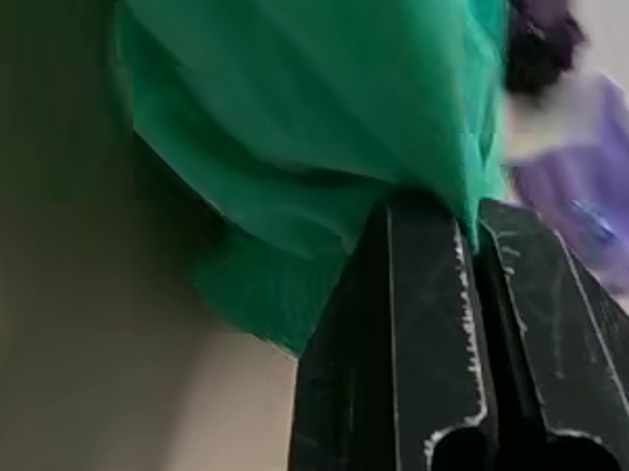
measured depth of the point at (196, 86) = 10.4cm.
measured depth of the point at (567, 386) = 6.1cm.
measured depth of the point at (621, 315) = 6.8cm.
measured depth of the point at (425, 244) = 7.3cm.
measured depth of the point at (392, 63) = 7.7cm.
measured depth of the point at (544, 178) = 47.1cm.
